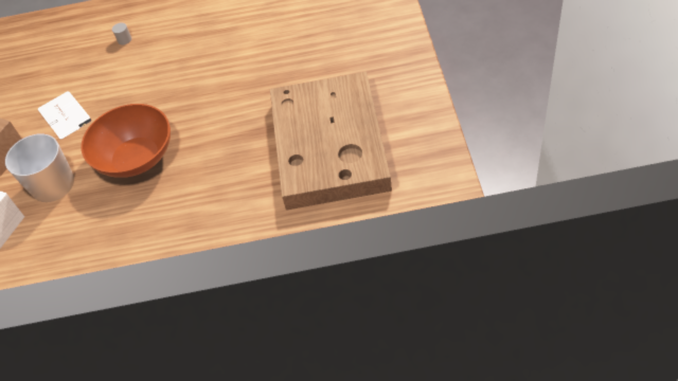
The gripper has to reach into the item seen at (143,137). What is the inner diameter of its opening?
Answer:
12.2 centimetres
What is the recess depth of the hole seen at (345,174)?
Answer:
1.5 centimetres
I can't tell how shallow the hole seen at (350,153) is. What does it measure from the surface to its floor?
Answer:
0.9 centimetres
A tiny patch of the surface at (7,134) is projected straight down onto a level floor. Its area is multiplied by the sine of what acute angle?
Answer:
0 degrees
